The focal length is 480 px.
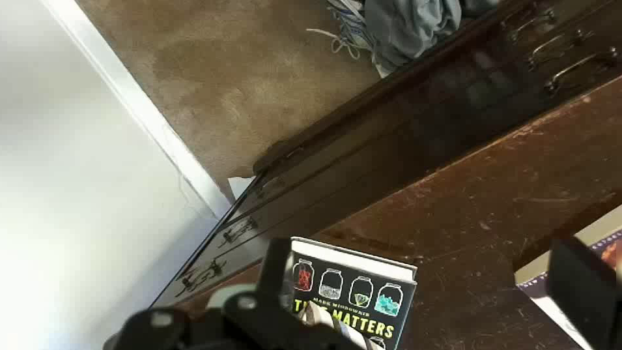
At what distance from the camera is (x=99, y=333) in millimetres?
989

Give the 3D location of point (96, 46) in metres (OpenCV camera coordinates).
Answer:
(-0.598, -0.358, 1.385)

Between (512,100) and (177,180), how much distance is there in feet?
3.502

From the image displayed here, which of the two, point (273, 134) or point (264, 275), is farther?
point (273, 134)

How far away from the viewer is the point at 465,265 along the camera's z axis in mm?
514

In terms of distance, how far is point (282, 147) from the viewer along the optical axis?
1.375m

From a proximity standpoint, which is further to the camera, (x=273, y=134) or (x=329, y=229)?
(x=273, y=134)

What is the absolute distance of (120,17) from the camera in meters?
1.372

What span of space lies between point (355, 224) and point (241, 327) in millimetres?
429

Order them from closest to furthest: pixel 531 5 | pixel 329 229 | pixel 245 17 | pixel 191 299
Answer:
1. pixel 329 229
2. pixel 191 299
3. pixel 531 5
4. pixel 245 17

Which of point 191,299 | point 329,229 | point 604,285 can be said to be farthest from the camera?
point 191,299

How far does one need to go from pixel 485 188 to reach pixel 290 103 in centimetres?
93.9

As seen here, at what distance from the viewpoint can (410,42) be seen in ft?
3.503

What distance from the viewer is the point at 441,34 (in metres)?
1.071

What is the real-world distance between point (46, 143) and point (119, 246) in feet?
0.911

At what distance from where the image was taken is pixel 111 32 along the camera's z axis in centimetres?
140.0

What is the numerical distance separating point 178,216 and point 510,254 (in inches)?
40.28

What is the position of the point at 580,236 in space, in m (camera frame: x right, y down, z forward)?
(0.263, 0.060, 0.452)

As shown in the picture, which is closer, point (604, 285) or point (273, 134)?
point (604, 285)

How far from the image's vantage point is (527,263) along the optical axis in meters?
0.493

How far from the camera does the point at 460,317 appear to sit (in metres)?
0.545

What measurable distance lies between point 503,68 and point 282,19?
27.47 inches

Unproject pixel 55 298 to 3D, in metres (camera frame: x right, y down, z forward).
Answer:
(-0.499, 0.244, 0.951)
